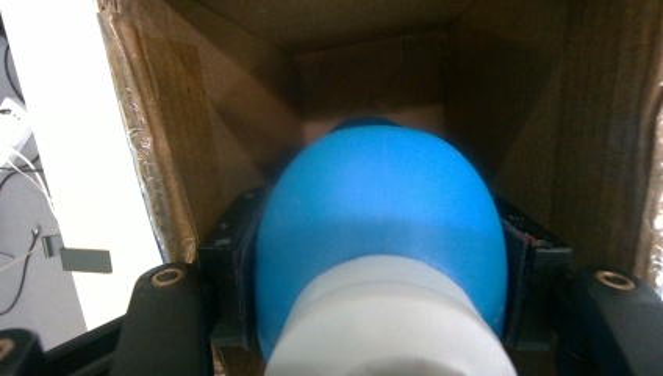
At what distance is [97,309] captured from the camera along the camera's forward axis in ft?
1.022

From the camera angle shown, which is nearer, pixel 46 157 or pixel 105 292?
pixel 46 157

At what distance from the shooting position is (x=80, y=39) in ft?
0.803

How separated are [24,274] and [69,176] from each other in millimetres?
1267

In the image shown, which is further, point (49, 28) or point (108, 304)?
point (108, 304)

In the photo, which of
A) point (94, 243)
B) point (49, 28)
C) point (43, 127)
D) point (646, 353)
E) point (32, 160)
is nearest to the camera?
point (646, 353)

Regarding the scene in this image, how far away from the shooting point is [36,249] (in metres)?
1.136

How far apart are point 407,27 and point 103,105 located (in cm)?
22.8

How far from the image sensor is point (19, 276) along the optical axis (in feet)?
3.841

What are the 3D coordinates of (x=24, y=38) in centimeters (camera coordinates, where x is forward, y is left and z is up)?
(25.1, 22.8, 11.1)

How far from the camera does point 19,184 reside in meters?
1.076

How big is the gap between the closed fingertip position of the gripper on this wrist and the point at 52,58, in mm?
280

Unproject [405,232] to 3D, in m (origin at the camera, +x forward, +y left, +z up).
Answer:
(0.062, -0.014, -0.008)

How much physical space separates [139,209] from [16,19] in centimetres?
16.2

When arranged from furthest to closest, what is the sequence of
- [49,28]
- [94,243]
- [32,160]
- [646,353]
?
[32,160] → [94,243] → [49,28] → [646,353]

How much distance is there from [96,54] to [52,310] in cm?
137.5

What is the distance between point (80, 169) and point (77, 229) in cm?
5.5

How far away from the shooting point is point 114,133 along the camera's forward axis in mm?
262

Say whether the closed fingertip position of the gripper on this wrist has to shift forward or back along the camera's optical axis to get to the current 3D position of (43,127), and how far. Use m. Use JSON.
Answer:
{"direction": "forward", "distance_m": 0.157}

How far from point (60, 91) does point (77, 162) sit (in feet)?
0.181

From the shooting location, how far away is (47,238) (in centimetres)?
32.4

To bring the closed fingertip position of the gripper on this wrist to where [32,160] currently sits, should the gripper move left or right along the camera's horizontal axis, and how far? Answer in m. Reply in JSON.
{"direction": "left", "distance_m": 0.943}

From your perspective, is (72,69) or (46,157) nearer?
(72,69)

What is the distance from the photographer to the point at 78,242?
0.964ft

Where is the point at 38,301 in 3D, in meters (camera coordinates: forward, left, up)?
(1.196, 1.037, -0.404)

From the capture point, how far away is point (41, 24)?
0.246 m

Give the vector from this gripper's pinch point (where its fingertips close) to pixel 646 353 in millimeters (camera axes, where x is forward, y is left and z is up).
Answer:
(-64, -34, -17)
